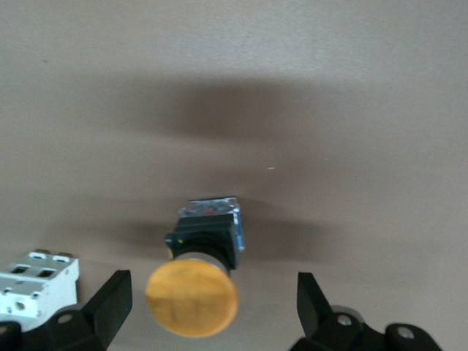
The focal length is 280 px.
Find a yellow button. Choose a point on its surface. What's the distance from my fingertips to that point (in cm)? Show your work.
Where the fingertips would meet: at (217, 279), depth ~ 16.4 cm
Yellow button: at (192, 300), depth ~ 11.8 cm
Forward = object depth - fingertip depth = 11.8 - 16.4 = -4.6 cm
Right of the fingertips ~ -0.7 cm
Down from the fingertips ~ -0.8 cm
Distance = sqrt(forward**2 + right**2 + down**2) = sqrt((-4.6)**2 + (-0.7)**2 + (-0.8)**2) = 4.7 cm
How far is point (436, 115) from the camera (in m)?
0.163
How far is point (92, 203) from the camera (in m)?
0.192
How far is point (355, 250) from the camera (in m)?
0.193
